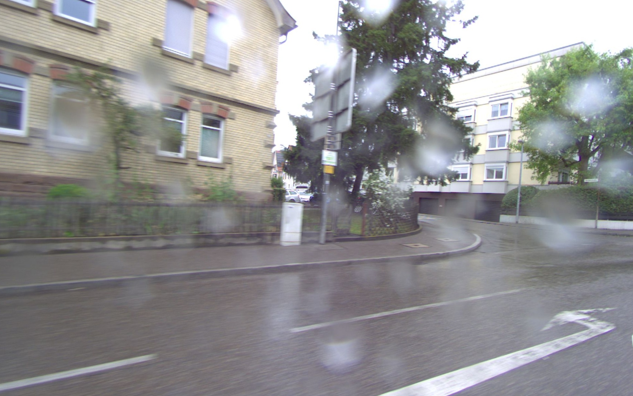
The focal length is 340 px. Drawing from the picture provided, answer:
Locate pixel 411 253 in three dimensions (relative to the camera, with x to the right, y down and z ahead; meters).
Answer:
(2.43, 1.38, 8.61)

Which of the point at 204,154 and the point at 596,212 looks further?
the point at 596,212

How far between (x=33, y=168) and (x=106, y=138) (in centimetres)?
175

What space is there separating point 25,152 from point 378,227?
9.62m

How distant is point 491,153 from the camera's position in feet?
101

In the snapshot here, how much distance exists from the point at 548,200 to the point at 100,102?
74.6 feet

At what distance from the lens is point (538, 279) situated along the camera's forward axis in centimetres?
646

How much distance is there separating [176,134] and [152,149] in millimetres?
1574

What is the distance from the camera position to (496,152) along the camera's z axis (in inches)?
1196

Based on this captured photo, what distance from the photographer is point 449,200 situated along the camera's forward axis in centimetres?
3462

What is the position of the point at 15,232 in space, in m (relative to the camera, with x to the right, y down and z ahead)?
(-5.79, 0.63, 6.59)

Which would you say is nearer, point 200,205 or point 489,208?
point 200,205

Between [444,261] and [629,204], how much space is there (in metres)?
18.0

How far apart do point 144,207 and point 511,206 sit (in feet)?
71.8

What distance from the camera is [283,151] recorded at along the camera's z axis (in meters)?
18.4

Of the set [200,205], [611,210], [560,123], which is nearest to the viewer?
[200,205]

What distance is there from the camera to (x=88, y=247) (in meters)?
7.10

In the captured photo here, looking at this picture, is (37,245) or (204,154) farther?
(204,154)

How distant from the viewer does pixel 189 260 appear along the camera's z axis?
7.97 m

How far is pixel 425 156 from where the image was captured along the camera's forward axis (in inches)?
585

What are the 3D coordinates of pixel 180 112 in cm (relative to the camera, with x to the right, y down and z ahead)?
(-430, -259, 1078)

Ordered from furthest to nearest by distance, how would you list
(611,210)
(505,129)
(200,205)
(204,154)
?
(505,129) → (611,210) → (204,154) → (200,205)

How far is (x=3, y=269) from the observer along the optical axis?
598 cm
